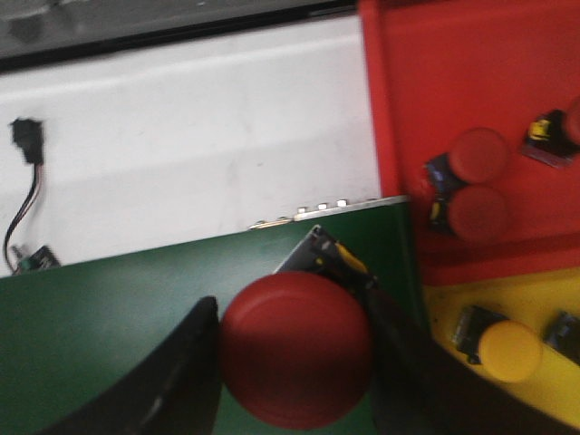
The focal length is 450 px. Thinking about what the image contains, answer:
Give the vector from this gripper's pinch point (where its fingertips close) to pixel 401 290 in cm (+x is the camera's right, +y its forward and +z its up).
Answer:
(7.2, 17.7, -2.3)

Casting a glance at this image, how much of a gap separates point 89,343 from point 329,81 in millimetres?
276

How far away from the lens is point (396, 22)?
1.251 feet

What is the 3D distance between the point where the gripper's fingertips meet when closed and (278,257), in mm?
187

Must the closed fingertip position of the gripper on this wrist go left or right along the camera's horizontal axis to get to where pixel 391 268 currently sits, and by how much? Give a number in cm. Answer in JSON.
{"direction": "right", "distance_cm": 6.6}

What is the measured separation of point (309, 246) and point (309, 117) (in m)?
0.255

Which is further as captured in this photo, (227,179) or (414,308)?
(227,179)

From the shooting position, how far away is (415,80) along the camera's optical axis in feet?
1.233

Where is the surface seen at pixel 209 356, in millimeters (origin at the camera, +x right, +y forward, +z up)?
(-17, 95, -32)

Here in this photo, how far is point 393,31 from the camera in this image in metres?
0.381

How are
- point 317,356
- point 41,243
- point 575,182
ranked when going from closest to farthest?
1. point 317,356
2. point 575,182
3. point 41,243

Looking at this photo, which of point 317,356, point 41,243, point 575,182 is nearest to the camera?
point 317,356

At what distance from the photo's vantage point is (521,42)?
1.216ft

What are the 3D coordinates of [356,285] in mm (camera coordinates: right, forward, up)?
(20, 131, -23)

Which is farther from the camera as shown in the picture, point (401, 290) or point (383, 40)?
point (383, 40)

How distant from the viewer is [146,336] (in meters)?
0.307

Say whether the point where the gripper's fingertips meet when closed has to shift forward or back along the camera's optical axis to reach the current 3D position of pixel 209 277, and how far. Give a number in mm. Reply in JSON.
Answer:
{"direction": "forward", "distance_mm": 190}

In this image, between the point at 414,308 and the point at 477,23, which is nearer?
the point at 414,308

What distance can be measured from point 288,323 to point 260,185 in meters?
0.285

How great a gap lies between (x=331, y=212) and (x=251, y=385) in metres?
0.210

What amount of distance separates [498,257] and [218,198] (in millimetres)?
225

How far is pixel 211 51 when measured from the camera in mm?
395

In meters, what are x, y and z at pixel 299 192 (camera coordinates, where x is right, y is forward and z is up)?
(0.010, 0.377, 0.012)

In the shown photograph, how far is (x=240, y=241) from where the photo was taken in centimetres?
30.6

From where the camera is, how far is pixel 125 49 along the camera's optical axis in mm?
401

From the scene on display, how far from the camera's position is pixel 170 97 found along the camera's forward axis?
39.4 centimetres
